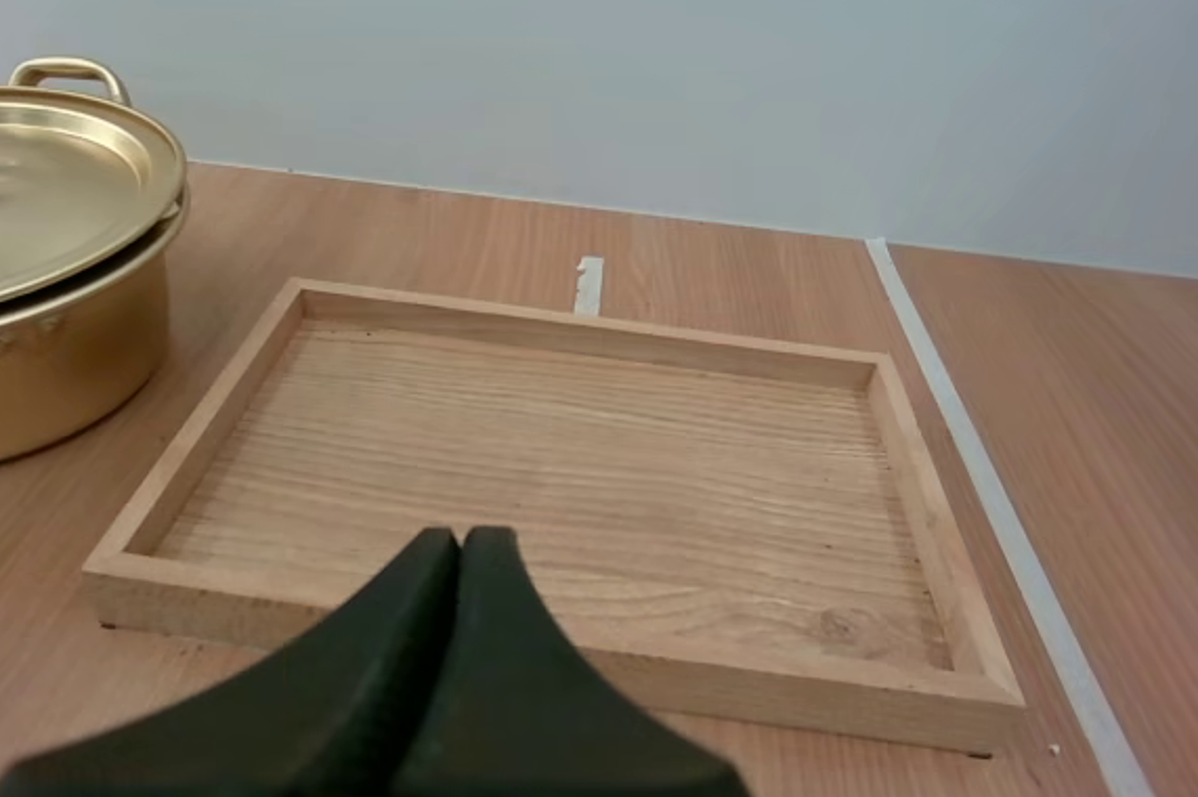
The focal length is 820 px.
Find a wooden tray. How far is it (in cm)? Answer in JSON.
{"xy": [575, 441], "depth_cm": 30.7}
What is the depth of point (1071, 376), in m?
0.383
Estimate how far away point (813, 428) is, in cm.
32.4
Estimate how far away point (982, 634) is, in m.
0.231
